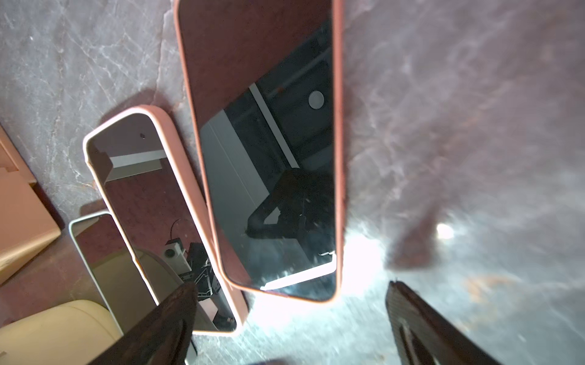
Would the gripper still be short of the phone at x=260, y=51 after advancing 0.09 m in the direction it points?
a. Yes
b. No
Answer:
b
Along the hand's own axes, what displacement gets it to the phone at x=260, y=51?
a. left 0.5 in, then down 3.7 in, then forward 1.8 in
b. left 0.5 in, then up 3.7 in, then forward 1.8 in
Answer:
b
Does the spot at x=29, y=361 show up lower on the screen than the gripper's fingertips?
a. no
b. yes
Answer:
b
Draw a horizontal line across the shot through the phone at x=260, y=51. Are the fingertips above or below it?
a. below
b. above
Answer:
a
